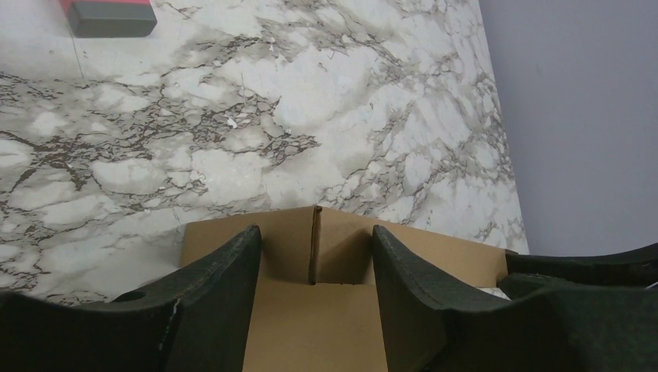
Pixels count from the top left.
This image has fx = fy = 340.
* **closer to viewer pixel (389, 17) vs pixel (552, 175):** pixel (389, 17)
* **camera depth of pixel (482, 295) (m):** 0.07
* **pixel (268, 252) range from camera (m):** 0.14
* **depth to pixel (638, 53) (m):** 0.58
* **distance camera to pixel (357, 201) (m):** 0.35
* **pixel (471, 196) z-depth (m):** 0.55
